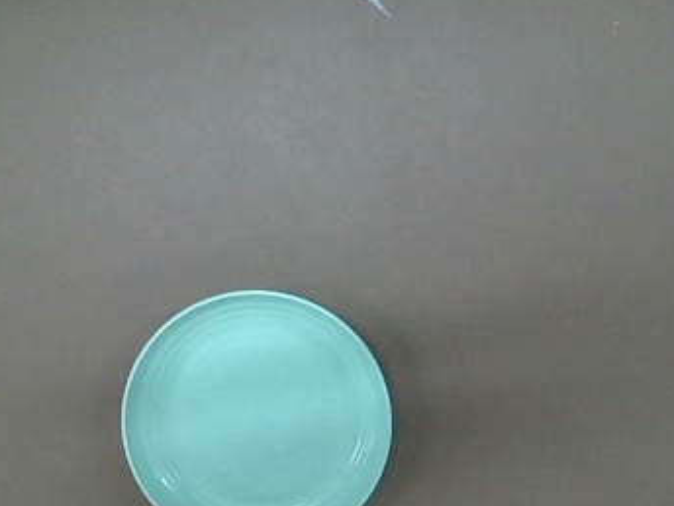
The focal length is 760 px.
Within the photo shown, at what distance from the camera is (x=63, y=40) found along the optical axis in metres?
0.554

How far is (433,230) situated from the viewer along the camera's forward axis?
1.856 feet

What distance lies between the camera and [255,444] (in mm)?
567

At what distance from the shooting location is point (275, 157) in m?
0.561

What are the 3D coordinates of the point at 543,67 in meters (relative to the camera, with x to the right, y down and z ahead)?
(0.148, -0.132, 0.561)

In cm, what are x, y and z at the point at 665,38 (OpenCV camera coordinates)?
(23.3, -15.2, 56.1)

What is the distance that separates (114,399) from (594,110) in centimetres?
41.5

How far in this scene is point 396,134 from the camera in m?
0.562

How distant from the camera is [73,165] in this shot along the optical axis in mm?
558

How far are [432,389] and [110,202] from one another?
278mm

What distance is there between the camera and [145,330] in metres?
0.565

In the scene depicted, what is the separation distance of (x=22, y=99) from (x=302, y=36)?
21.2 cm

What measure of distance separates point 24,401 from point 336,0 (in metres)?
0.379

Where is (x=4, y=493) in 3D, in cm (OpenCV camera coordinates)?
(-26.0, 18.8, 56.9)

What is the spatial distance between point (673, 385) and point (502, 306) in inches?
5.56

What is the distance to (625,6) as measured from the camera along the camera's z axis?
0.560 m

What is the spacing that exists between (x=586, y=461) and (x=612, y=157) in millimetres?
227

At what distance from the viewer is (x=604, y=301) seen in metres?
0.570
